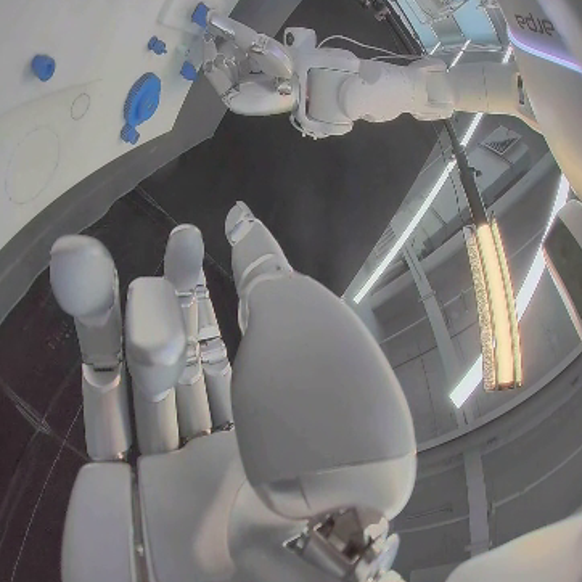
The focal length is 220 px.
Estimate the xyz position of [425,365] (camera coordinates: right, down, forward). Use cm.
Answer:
(166.7, 70.0, 237.0)

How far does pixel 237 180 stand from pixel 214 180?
0.110m

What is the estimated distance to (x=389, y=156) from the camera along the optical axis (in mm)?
1205

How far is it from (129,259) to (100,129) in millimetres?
699

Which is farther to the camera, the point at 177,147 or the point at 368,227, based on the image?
the point at 368,227

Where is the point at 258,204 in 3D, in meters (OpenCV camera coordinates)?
(-0.160, -0.354, 1.068)

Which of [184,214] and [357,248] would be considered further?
[357,248]

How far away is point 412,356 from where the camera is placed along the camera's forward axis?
241.8cm

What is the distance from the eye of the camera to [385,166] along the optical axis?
1.217m

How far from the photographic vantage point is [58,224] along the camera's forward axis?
162 mm

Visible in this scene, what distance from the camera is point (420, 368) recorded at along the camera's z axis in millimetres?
2377

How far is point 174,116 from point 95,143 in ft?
0.693

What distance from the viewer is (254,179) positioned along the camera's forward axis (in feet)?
3.327

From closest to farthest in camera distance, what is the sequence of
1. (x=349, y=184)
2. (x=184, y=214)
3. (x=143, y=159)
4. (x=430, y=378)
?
(x=143, y=159)
(x=184, y=214)
(x=349, y=184)
(x=430, y=378)

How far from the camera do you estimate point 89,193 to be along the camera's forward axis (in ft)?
0.669

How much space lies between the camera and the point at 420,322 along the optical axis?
242.0cm

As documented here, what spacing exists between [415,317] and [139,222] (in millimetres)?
2816

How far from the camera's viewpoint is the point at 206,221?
100.6 centimetres

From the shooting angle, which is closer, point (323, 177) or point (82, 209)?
point (82, 209)

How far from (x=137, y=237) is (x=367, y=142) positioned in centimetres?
125.9

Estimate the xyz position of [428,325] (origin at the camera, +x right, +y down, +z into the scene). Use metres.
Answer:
(1.694, 0.317, 2.401)

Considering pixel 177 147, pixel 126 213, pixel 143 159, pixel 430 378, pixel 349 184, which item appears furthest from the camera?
pixel 430 378

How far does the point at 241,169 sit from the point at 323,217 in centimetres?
50.4
